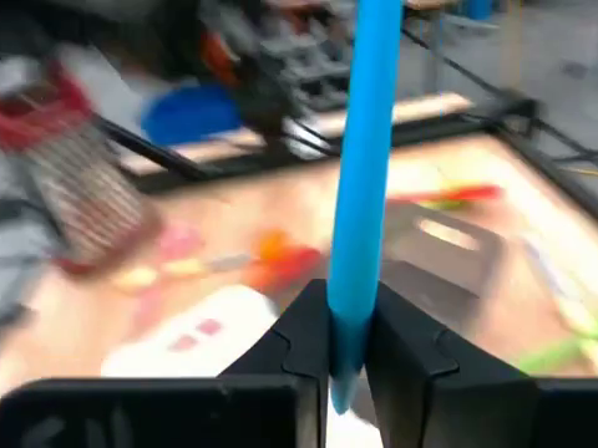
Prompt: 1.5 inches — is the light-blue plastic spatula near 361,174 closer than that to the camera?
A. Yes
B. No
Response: B. No

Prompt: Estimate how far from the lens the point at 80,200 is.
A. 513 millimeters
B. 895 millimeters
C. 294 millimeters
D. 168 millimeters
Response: A. 513 millimeters

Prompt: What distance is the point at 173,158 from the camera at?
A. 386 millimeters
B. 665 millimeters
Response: B. 665 millimeters

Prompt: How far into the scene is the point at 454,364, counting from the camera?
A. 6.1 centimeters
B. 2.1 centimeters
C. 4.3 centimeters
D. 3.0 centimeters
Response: A. 6.1 centimeters

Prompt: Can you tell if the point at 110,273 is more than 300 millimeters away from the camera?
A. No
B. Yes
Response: B. Yes

